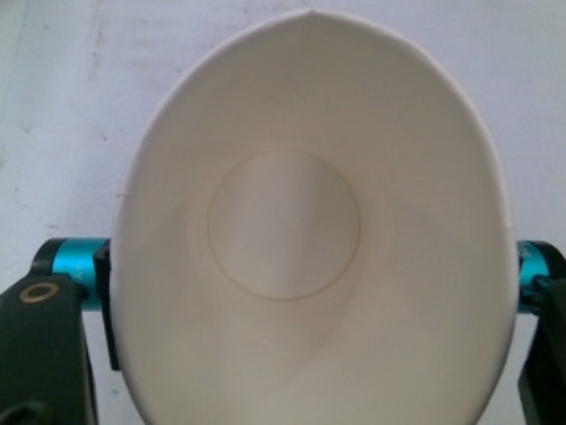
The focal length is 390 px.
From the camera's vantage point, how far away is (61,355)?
4.9 cm

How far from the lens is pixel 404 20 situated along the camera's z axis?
0.20 meters

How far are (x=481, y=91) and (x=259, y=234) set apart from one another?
0.479 ft

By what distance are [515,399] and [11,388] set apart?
0.19 metres

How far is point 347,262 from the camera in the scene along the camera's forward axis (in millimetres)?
114

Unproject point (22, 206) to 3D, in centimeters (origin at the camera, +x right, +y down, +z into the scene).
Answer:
(-11.9, -0.3, 16.6)

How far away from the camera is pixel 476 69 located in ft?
0.64

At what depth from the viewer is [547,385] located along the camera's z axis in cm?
6.4

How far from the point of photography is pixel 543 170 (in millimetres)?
189

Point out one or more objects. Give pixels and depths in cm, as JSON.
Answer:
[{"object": "cup", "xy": [313, 220], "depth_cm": 11.4}]

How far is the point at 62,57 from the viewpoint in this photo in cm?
17.9

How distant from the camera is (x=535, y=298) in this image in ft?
0.23

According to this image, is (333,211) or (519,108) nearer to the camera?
(333,211)

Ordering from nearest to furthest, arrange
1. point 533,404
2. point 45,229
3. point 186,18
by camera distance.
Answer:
point 533,404, point 45,229, point 186,18

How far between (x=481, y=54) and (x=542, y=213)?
8.2 cm

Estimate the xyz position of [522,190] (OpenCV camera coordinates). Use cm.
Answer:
(11.1, -1.0, 18.7)

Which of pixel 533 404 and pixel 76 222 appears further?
pixel 76 222

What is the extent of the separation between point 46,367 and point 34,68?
18.3 centimetres
